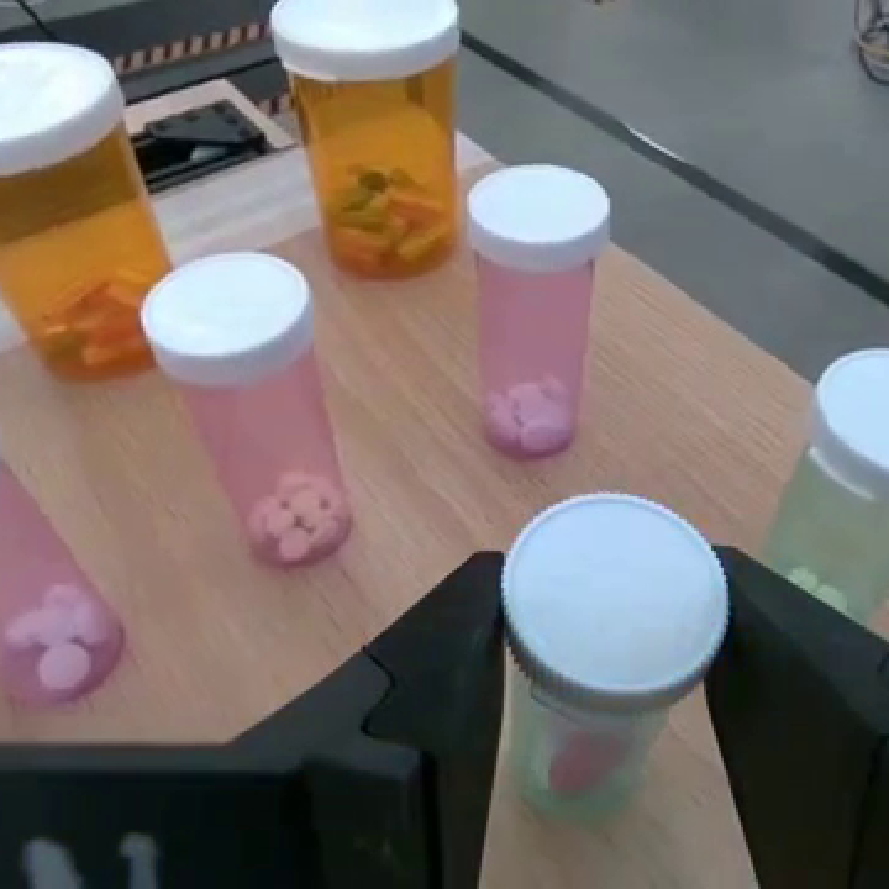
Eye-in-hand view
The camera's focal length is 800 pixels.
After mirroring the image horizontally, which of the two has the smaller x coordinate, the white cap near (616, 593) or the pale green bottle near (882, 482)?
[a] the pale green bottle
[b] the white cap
[a] the pale green bottle

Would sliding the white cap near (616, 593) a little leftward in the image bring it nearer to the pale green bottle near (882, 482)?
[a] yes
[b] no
[b] no

